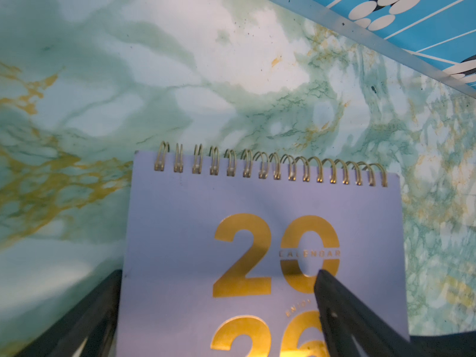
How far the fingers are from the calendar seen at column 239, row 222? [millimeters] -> Around 29 millimeters
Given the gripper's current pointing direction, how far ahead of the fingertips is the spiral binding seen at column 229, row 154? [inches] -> Around 1.8 inches
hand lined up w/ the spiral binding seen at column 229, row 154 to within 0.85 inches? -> Nope
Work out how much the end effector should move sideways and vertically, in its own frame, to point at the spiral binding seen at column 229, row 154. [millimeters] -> Right: 8 millimeters and up: 42 millimeters
